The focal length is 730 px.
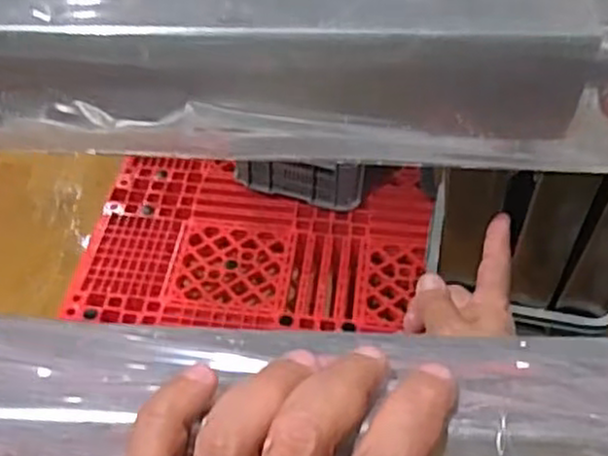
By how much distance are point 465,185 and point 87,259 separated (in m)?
0.961

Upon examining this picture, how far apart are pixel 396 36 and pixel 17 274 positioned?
172.8 cm

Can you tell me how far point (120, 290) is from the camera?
1671mm

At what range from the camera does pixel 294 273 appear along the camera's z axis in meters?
1.744

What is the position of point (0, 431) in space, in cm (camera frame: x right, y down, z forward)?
(-10.7, 7.2, 24.7)

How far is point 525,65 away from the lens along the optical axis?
442 millimetres

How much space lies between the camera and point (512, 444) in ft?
0.792

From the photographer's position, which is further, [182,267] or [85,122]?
[182,267]

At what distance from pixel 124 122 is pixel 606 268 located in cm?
103.0

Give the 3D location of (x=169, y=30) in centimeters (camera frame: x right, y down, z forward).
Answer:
(-7.8, -11.2, 43.3)

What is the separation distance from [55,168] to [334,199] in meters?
0.829

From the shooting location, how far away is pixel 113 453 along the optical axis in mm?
245

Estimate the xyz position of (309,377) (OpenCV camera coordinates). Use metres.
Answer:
(0.002, 0.052, 0.247)

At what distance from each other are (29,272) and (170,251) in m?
0.471

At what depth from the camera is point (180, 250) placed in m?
1.765

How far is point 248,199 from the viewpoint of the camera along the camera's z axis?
1.890 meters

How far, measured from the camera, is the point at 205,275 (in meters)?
1.725

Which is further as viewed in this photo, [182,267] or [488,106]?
[182,267]

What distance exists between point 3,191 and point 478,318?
1.830 metres

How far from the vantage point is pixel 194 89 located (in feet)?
1.509
